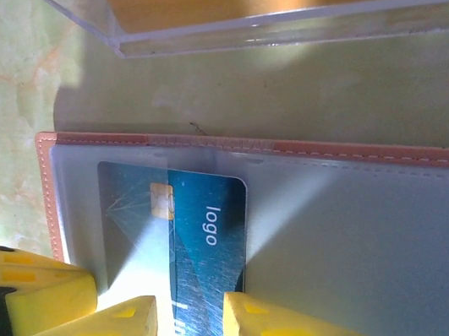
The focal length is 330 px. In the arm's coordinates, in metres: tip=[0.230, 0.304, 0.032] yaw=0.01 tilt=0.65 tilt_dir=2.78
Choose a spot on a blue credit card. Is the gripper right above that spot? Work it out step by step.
Blue credit card: at (203, 206)
Spot straight below the gripper: (205, 296)
Error right in the image ≈ -0.001 m
Error up in the image ≈ 0.029 m
Image right, in the arm's axes = (cos(yaw), sin(yaw)) = (cos(0.01), sin(0.01)) = (1.000, 0.010)
Image up, in the arm's axes = (-sin(yaw), cos(yaw)) = (-0.010, 1.000)
Move = error right × image right + error up × image up = -0.001 × (1.000, 0.010) + 0.029 × (-0.010, 1.000) = (-0.001, 0.029) m
Goal = tip + move = (0.230, 0.304) + (-0.001, 0.029) = (0.229, 0.333) m
Distance to move = √((-0.001)² + 0.029²) = 0.029 m
Lined up (within 0.02 m)? 0.029 ≥ 0.02, so no
